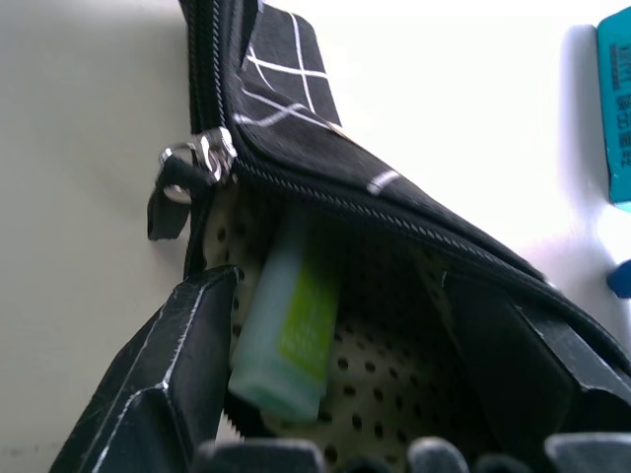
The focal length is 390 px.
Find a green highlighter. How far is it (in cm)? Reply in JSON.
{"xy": [283, 347], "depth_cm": 8.9}
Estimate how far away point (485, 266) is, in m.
0.074
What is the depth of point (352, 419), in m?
0.099
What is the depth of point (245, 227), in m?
0.110
